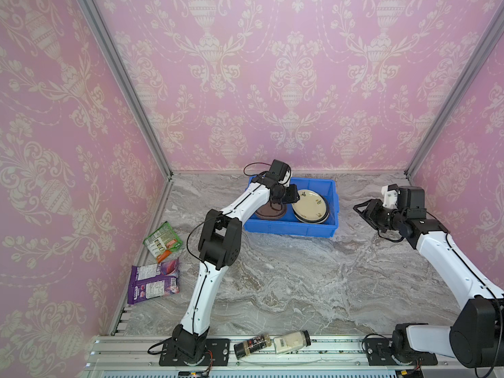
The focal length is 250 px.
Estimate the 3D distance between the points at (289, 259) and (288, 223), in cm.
13.8
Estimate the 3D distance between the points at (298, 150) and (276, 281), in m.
0.591
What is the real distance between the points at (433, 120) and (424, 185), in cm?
29.5
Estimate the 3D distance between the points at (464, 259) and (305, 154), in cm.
79.7
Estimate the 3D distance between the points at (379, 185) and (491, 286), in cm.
78.2
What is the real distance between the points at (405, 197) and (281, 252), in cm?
48.8
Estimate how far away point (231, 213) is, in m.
0.643
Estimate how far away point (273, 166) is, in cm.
84.9
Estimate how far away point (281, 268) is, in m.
0.929
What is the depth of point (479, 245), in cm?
85.4
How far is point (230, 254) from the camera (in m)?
0.624
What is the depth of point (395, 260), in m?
0.942
